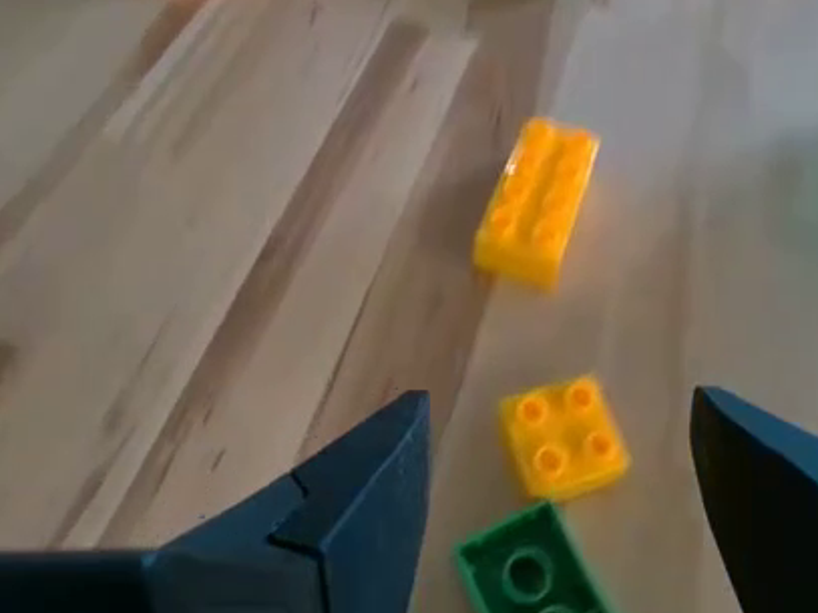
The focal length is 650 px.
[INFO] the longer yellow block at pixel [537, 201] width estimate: 33mm
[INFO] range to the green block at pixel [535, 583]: 178mm
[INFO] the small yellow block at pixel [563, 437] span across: 36mm
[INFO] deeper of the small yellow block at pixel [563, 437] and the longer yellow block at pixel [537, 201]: the longer yellow block
